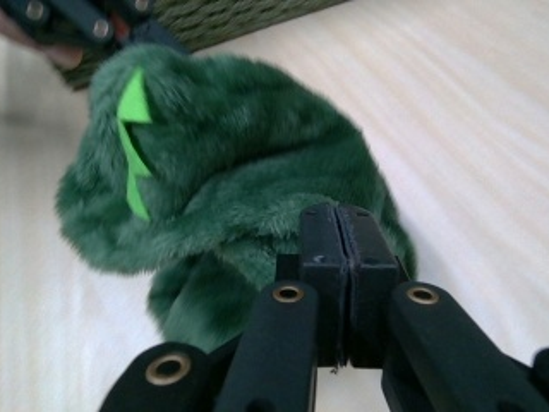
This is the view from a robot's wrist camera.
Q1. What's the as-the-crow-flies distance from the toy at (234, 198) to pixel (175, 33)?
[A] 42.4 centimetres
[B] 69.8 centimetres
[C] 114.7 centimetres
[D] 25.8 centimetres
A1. [D] 25.8 centimetres

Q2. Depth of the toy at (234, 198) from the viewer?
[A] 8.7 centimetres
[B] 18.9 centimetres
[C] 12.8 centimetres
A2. [C] 12.8 centimetres

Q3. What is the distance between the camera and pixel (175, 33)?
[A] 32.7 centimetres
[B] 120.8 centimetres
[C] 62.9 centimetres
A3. [A] 32.7 centimetres

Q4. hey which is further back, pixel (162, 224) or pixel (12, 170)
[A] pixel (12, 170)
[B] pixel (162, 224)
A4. [A] pixel (12, 170)

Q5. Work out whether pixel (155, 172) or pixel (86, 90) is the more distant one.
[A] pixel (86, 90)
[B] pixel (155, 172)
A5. [A] pixel (86, 90)

